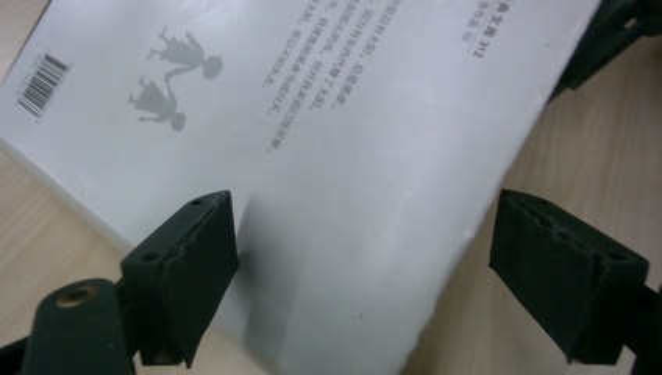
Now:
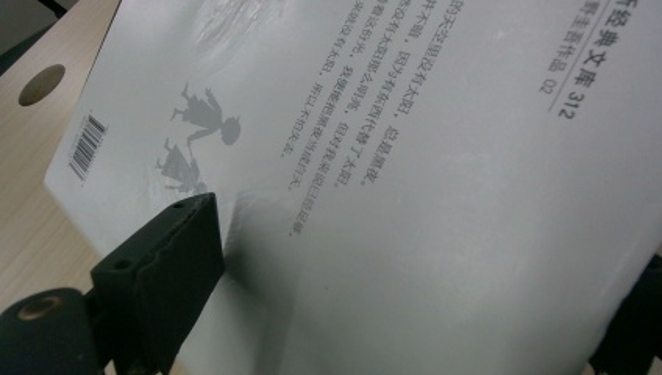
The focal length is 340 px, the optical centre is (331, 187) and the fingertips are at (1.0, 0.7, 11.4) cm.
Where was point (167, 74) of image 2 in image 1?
[142, 19]
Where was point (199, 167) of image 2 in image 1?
[177, 100]
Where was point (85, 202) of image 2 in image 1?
[40, 137]
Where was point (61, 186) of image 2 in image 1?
[8, 124]
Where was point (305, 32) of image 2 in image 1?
out of view
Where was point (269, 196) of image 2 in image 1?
[250, 119]
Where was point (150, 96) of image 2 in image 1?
[121, 38]
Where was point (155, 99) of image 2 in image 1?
[127, 41]
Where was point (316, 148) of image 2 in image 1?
[294, 80]
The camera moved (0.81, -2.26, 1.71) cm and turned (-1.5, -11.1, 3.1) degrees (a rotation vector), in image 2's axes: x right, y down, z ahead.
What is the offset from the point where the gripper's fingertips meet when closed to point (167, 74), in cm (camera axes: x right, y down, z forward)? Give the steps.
Same point in image 1: (142, 19)
Lens distortion: small
Without the rotation = (142, 19) rotated by (1.5, 11.1, -3.1) degrees = (211, 31)
Parallax in x = 211 - 167 = 44 px
Pixels from centre = 211 - 331 = -120 px
Depth = (focal length · move right - pixels from centre · move ahead) / parallax = (340 · 0.81 - (-120) · 1.71) / 44 = (275.4 - (-205.2)) / 44 = 480.6 / 44 = 10.9 cm
Right of the camera = (x - centre x) · depth / focal length = (167 - 331) · 10.9 / 340 = -5.3 cm
Down from the camera = (y - centre y) · depth / focal length = (74 - 187) · 10.9 / 340 = -3.6 cm
Offset = (right, down, depth) - fingertips = (-5.3, -3.6, 10.9) - (1.0, 0.7, 11.4) = (-6.3, -4.3, -0.5) cm
Is that point where the fingertips would close? no
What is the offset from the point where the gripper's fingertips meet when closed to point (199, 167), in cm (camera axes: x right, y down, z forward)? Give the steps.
Same point in image 1: (177, 100)
Lens distortion: small
Without the rotation = (177, 100) rotated by (1.5, 11.1, -3.1) degrees = (246, 103)
Parallax in y = 103 - 167 = -64 px
Pixels from centre = 103 - 187 = -84 px
Depth = (focal length · move down - pixels from centre · move ahead) / parallax = (340 · (-2.26) - (-84) · 1.71) / (-64) = (-768.4 - (-143.64)) / (-64) = -624.76 / (-64) = 9.8 cm
Right of the camera = (x - centre x) · depth / focal length = (199 - 331) · 9.8 / 340 = -3.8 cm
Down from the camera = (y - centre y) · depth / focal length = (167 - 187) · 9.8 / 340 = -0.6 cm
Offset = (right, down, depth) - fingertips = (-3.8, -0.6, 9.8) - (1.0, 0.7, 11.4) = (-4.8, -1.3, -1.6) cm
Is that point where the fingertips would close? maybe
